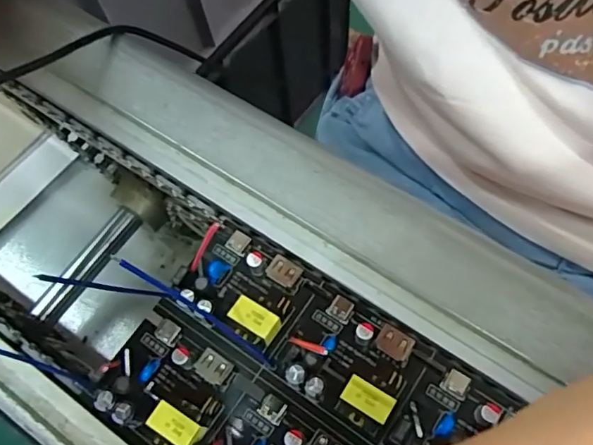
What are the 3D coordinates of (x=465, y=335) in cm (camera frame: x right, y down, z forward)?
(6.4, 4.3, 20.1)

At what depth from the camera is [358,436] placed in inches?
7.71

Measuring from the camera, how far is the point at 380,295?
210 mm

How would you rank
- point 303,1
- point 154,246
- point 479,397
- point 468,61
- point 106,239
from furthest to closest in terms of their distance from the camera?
point 303,1 → point 154,246 → point 106,239 → point 468,61 → point 479,397

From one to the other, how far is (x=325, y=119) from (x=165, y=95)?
0.248m

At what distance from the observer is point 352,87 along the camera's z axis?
440mm

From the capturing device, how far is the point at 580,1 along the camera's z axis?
21.6 centimetres

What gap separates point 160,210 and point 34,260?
0.098 m

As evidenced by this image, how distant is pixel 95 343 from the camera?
324 millimetres

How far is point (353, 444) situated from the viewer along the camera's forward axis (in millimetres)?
194

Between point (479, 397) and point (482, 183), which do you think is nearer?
point (479, 397)

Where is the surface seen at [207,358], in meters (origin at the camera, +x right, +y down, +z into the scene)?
(-0.034, 0.052, 0.207)

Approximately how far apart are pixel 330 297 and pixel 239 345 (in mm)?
41

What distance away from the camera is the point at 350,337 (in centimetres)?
21.0

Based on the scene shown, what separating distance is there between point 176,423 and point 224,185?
99 mm

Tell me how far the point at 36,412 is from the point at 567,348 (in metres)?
0.198

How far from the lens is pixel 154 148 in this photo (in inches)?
9.82

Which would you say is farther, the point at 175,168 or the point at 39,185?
the point at 39,185

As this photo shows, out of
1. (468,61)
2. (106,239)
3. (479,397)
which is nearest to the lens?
(479,397)

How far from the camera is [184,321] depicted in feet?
0.715

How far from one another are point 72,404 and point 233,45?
66.2cm

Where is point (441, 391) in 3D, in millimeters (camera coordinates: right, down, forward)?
(54, 63, 199)

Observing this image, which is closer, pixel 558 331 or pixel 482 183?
pixel 558 331
